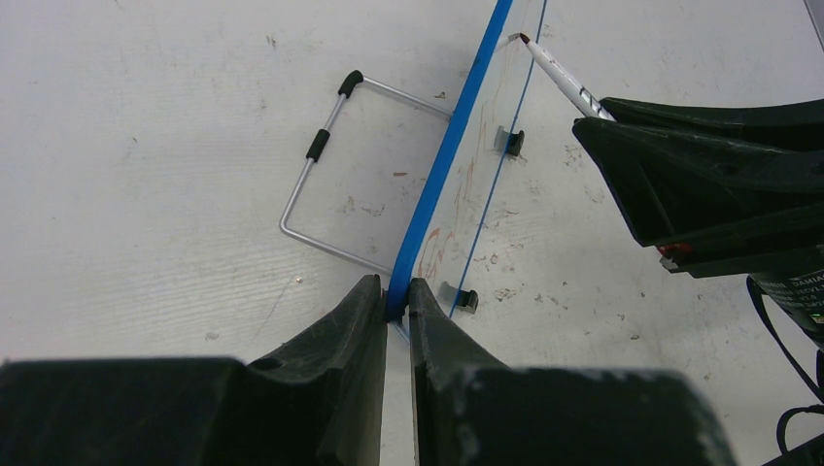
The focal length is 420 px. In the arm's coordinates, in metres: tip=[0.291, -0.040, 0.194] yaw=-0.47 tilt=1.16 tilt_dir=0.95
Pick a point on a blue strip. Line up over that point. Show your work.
Blue strip: at (422, 217)
Going straight down, the gripper lands at: (395, 286)
Offset right in the image ≈ 0.002 m
Offset up in the image ≈ 0.019 m
Image right, in the arm's axes = (cos(yaw), sin(yaw)) = (cos(-0.47), sin(-0.47)) = (0.892, -0.453)
Image up, in the arm's axes = (-sin(yaw), cos(yaw)) = (0.453, 0.892)
Move = offset right × image right + offset up × image up = 0.002 × (0.892, -0.453) + 0.019 × (0.453, 0.892) = (0.010, 0.016) m
New position = tip + move = (0.291, -0.040) + (0.010, 0.016) = (0.301, -0.024) m
Length of the move = √(0.010² + 0.016²) = 0.019 m
Lined up already (within 0.02 m)? 0.019 < 0.02, so yes
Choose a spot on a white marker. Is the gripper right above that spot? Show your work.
White marker: at (576, 92)
Going straight down, the gripper lands at: (395, 286)
Offset right in the image ≈ 0.109 m
Offset up in the image ≈ 0.116 m
Image right, in the arm's axes = (cos(yaw), sin(yaw)) = (cos(-0.47), sin(-0.47)) = (0.892, -0.453)
Image up, in the arm's axes = (-sin(yaw), cos(yaw)) = (0.453, 0.892)
Move = offset right × image right + offset up × image up = 0.109 × (0.892, -0.453) + 0.116 × (0.453, 0.892) = (0.150, 0.054) m
New position = tip + move = (0.291, -0.040) + (0.150, 0.054) = (0.441, 0.014) m
Length of the move = √(0.150² + 0.054²) = 0.159 m
Lined up (within 0.02 m)? 0.159 ≥ 0.02, so no
